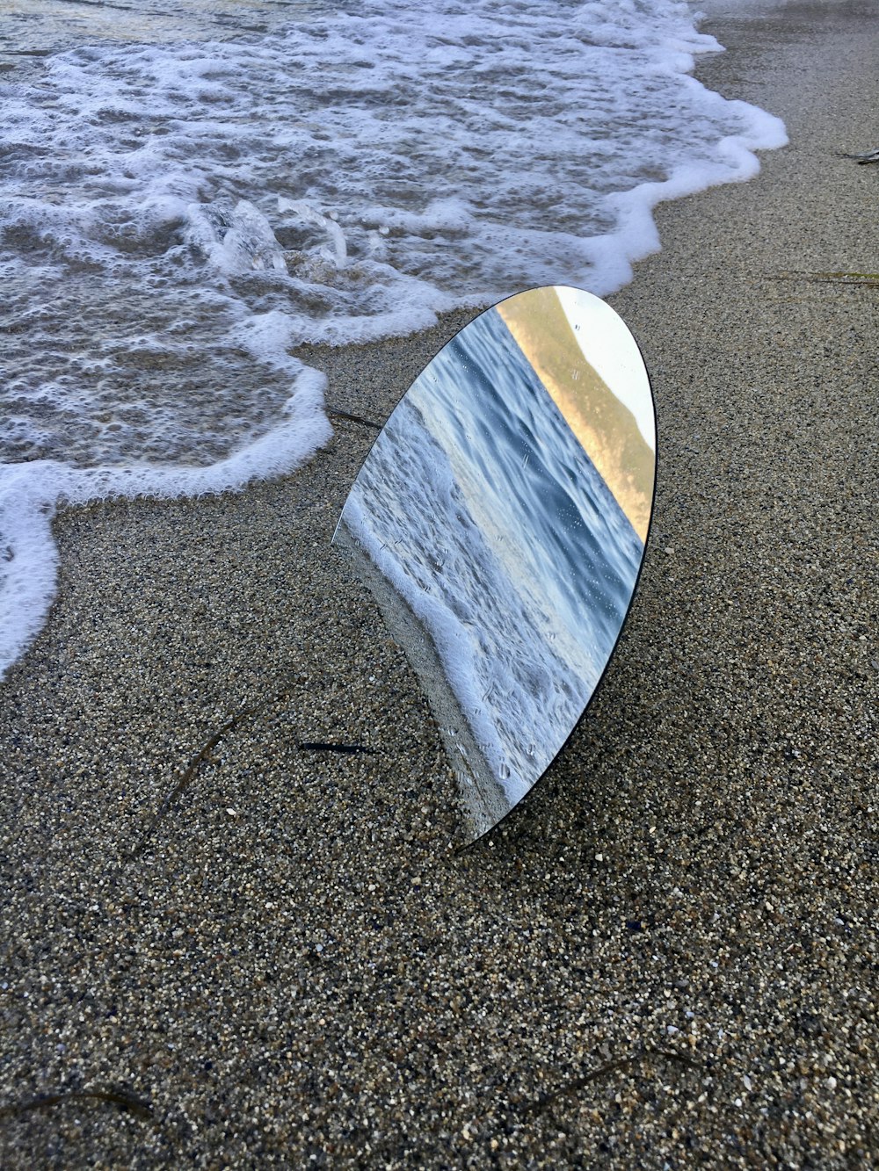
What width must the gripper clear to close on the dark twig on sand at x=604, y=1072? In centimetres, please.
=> roughly 0.4 centimetres
